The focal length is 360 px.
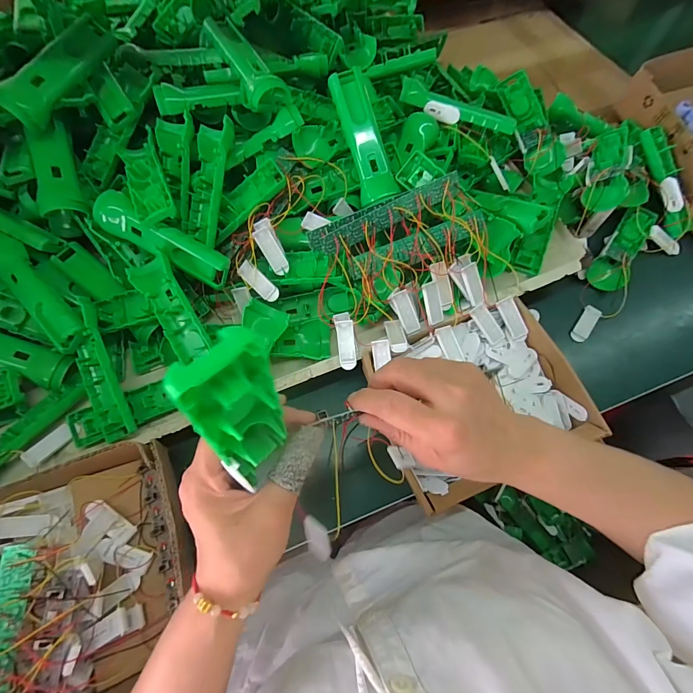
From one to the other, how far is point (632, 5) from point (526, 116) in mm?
545

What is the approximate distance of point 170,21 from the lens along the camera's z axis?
0.475m

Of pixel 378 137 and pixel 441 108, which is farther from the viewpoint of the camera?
pixel 441 108

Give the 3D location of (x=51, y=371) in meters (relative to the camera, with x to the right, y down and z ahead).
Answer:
(-0.341, 0.029, 0.417)

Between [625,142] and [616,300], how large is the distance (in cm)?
21.5

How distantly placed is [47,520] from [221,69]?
548 millimetres

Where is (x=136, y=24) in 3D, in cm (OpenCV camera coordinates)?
(-29.6, -45.5, 50.9)

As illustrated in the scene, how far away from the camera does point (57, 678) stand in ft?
0.916

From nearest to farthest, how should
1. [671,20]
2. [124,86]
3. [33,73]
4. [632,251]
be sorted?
[33,73], [124,86], [632,251], [671,20]

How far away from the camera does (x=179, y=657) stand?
20.4 cm

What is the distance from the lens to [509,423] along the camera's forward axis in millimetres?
244

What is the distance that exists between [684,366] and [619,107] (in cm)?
38.6

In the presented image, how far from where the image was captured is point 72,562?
0.316 m

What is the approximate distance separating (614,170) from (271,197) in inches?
17.24

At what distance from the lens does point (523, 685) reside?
18.6 cm

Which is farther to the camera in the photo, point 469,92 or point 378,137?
point 469,92

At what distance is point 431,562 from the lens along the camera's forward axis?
1.128 ft

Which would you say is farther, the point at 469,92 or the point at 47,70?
the point at 469,92

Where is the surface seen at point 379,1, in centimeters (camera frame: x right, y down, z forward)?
(5.3, -55.8, 58.4)

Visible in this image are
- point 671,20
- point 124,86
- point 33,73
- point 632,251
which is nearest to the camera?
point 33,73

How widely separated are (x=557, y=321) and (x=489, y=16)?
2.017ft

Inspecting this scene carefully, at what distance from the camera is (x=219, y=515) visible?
0.202m

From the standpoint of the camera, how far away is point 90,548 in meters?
0.350
